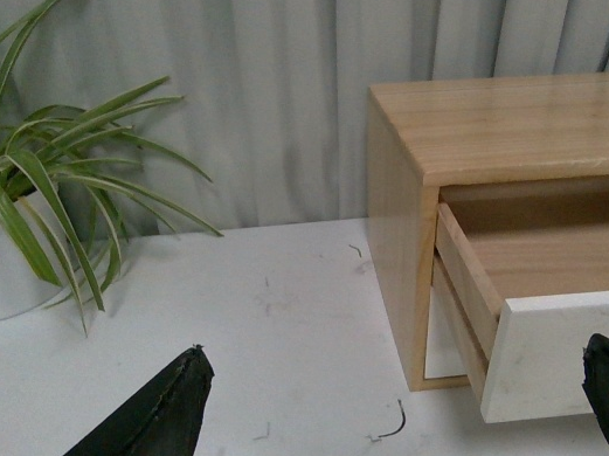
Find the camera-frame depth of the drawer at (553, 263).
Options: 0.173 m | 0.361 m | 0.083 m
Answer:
0.361 m
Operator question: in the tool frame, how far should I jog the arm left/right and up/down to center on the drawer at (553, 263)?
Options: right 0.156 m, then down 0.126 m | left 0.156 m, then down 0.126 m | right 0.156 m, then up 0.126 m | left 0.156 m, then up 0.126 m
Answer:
right 0.156 m, then down 0.126 m
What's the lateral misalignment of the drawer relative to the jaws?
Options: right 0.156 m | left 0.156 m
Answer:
right 0.156 m
